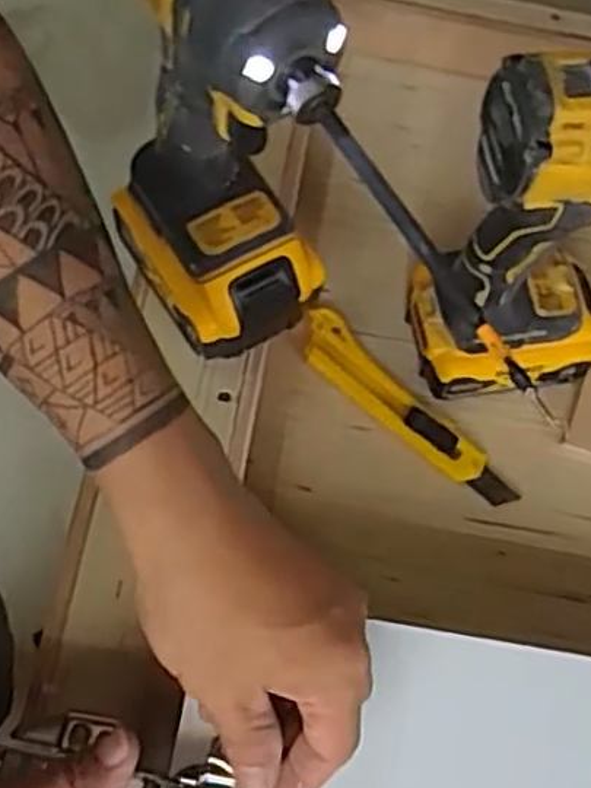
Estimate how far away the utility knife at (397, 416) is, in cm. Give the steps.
Opposite edges: (304, 318), (500, 506)
Physical size across the view ~ 17.1 cm
Size in pixels = sqrt((500 - 304)**2 + (506 - 318)**2) = 272 px
Focal length ~ 940 px
Depth = focal length * physical size / size in pixels = 940 * 17.1 / 272 = 59.1 cm
